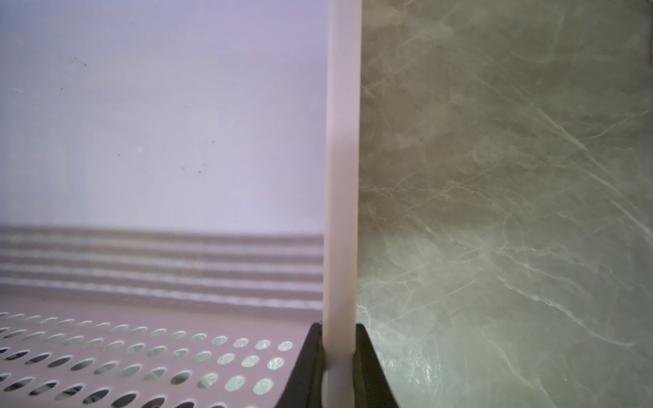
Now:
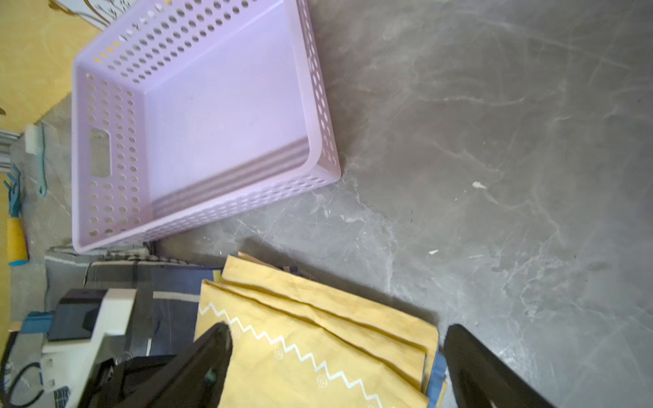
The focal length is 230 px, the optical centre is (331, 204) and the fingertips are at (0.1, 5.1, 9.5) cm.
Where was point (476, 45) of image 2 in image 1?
[599, 239]
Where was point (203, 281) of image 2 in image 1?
out of view
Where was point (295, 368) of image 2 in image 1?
out of view
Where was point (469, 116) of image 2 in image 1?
[558, 336]
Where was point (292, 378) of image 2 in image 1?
out of view
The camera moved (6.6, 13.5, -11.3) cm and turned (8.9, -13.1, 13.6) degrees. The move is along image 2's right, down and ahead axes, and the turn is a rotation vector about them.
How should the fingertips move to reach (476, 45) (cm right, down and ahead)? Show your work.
Match in image 1: (599, 239)
Lens distortion: small
Corrected for the turn = (599, 239) rotated by (-8.9, 13.1, -13.6) degrees = (786, 197)
Disparity in x = 786 - 476 = 310 px
Pixels from centre = 786 - 331 = 455 px
Depth = (focal length * move right - pixels from centre * move ahead) / disparity = (230 * 6.6 - 455 * (-11.3)) / 310 = (1518 - (-5141.5)) / 310 = 6659.5 / 310 = 21.5 cm
Right of the camera ~ 13.5 cm
Down from the camera ~ -14.0 cm
From the fingertips = (right, down, depth) - fingertips = (13.5, -14.0, 21.5) - (0.1, 5.1, 9.5) = (13.4, -19.1, 12.0) cm
Between the fingers? no
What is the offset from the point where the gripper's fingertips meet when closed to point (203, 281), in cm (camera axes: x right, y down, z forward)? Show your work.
Match in image 1: out of view, so can't triangulate
Estimated depth ~ 26.8 cm
Right of the camera ~ -15.0 cm
Down from the camera ~ 8.3 cm
From the fingertips = (right, down, depth) - fingertips = (-15.0, 8.3, 26.8) - (0.1, 5.1, 9.5) = (-15.1, 3.2, 17.3) cm
Between the fingers? no
